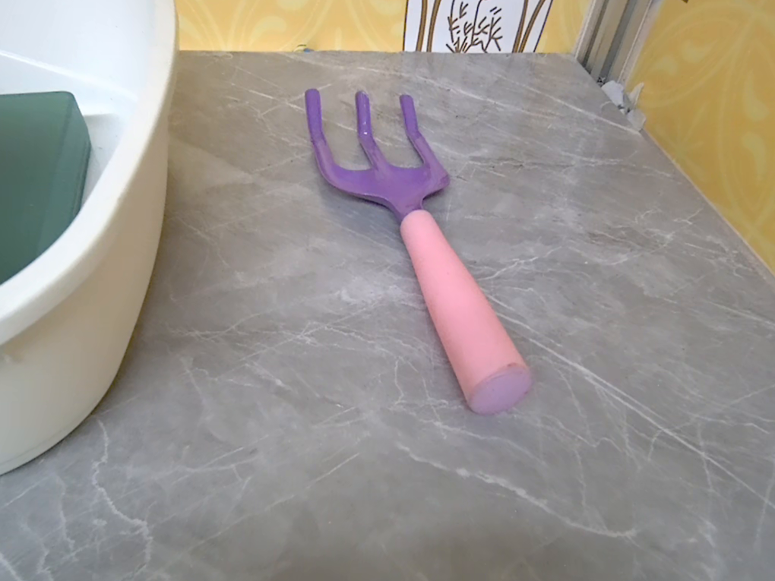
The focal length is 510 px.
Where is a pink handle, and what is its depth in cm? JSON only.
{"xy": [489, 369], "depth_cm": 19.1}
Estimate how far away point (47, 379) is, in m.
0.15
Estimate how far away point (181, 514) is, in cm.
17.3
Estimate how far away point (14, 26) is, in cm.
28.3
